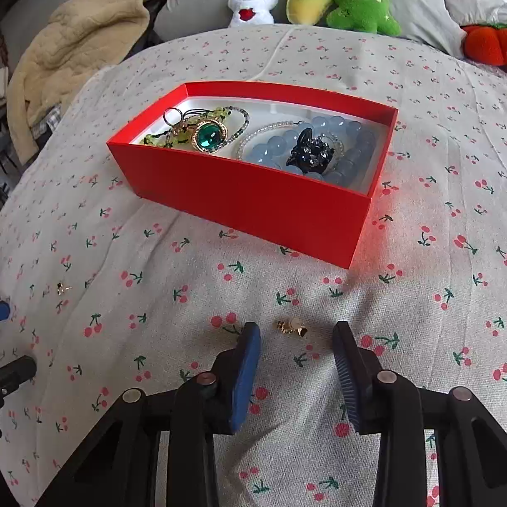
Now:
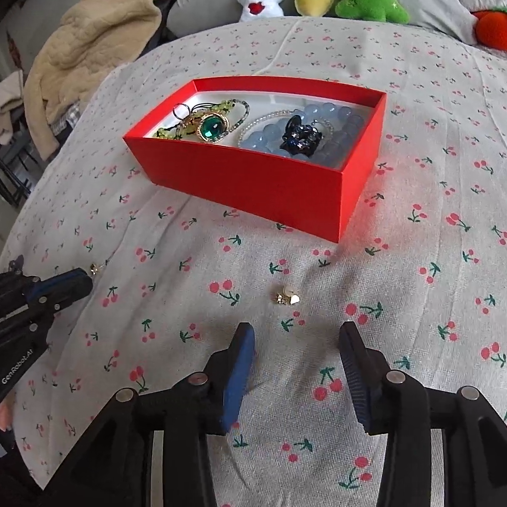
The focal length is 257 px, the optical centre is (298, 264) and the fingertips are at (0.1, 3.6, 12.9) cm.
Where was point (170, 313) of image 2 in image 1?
[167, 351]
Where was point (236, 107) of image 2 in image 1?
[232, 115]
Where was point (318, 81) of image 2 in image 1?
[322, 91]
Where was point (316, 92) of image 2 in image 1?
[322, 103]
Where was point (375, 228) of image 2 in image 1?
[387, 252]
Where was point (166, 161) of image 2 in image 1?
[154, 172]
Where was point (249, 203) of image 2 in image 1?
[250, 224]
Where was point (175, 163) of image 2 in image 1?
[164, 175]
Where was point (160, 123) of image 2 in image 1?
[147, 129]
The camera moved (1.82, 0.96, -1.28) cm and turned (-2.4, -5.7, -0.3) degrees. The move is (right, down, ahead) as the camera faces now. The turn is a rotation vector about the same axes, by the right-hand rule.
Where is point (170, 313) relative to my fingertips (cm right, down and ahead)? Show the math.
In image 1: (167, 351)
Lens distortion: too large to triangulate
Depth by eye ≈ 13.8 cm
Right of the camera ≈ -7.7 cm
Down from the camera ≈ 3.0 cm
From the fingertips = (right, down, depth) − fingertips = (-7.7, 3.0, 13.8) − (0.1, 3.6, 12.9) = (-7.8, -0.6, 0.9) cm
Would closing now pinch that exact spot? no
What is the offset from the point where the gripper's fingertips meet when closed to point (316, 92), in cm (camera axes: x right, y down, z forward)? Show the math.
In image 1: (322, 103)
Lens distortion: large, but it has little effect on this depth
Corrected for the turn = (322, 103) rotated by (2.4, 5.7, 0.3) degrees = (350, 85)
Shift in x = 350 − 316 = 34 px
Pixels from centre = 350 − 298 = 52 px
Depth = (focal length × move right − pixels from centre × move ahead) ÷ shift = (257 × 1.82 − 52 × (-1.28)) ÷ 34 = (467.74 − (-66.56)) ÷ 34 = 534.3 ÷ 34 = 15.7 cm
Right of the camera ≈ 1.3 cm
Down from the camera ≈ -12.6 cm
From the fingertips = (right, down, depth) − fingertips = (1.3, -12.6, 15.7) − (0.1, 3.6, 12.9) = (1.2, -16.2, 2.8) cm
Would closing now pinch that exact spot? no
